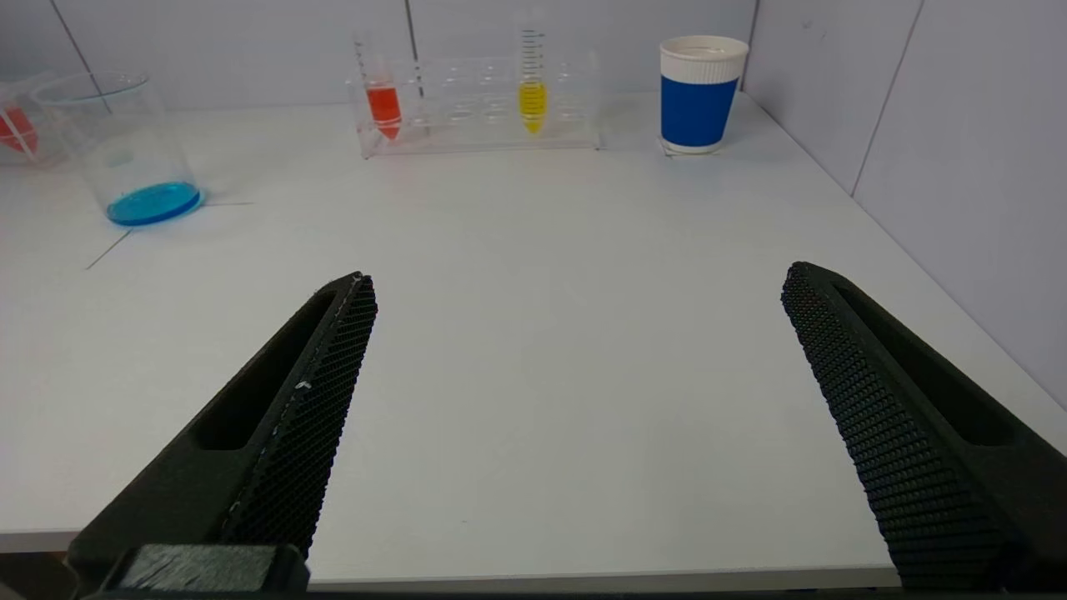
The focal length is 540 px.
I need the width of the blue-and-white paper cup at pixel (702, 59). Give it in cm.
about 6.3 centimetres
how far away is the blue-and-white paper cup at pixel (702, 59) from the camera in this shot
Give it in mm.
about 454 millimetres
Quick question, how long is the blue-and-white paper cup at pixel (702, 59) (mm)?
about 107 millimetres
